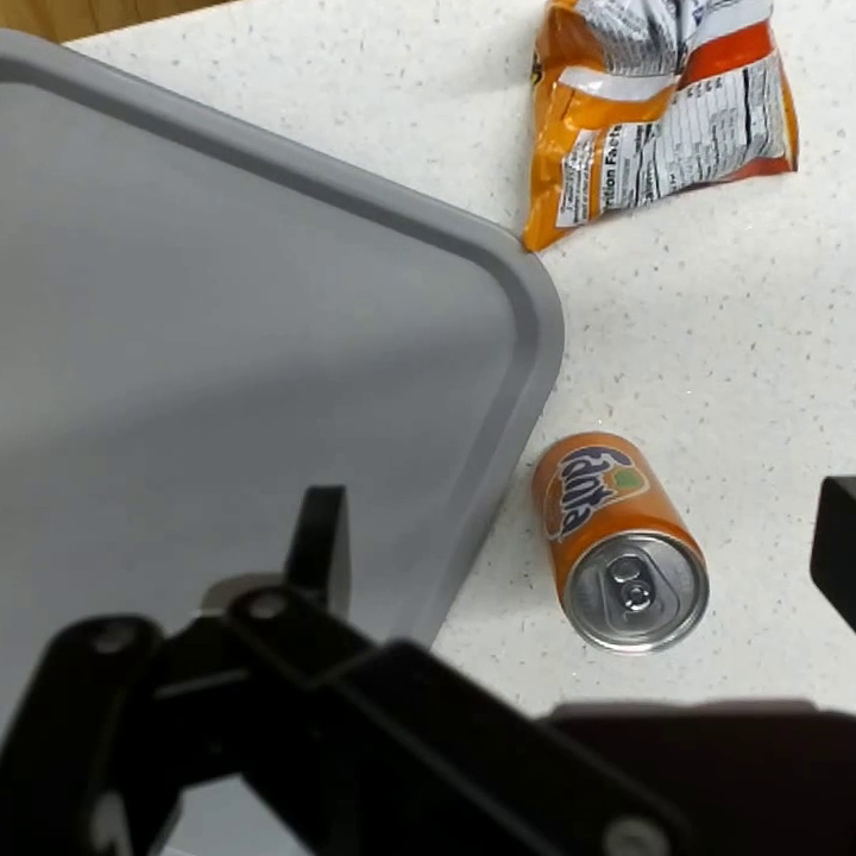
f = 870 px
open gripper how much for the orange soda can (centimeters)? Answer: 5.1
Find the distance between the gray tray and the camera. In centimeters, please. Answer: 39.3
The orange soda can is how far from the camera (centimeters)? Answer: 31.8
